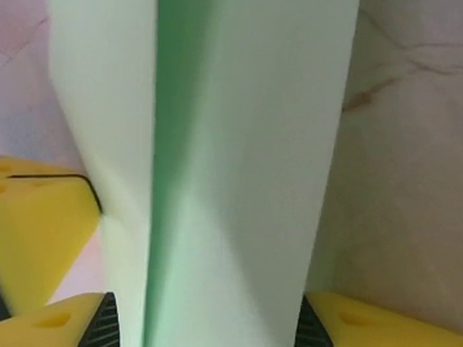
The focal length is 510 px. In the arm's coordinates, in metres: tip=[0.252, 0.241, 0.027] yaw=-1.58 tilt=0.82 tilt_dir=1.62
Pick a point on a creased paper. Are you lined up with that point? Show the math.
Creased paper: pixel (215, 72)
Going straight down, the gripper lands at: (256, 277)
Gap right in the image ≈ -0.011 m
Gap up in the image ≈ 0.041 m
Image right, in the arm's axes = (cos(yaw), sin(yaw)) = (cos(-1.58), sin(-1.58)) = (-0.009, -1.000)
Image up, in the arm's axes = (-sin(yaw), cos(yaw)) = (1.000, -0.009)
Move = gap right × image right + gap up × image up = -0.011 × (-0.009, -1.000) + 0.041 × (1.000, -0.009) = (0.041, 0.011) m
New position = tip + move = (0.252, 0.241) + (0.041, 0.011) = (0.293, 0.252) m
Length of the move = √(0.041² + 0.011²) = 0.042 m
Lined up (within 0.02 m)? 0.042 ≥ 0.02, so no
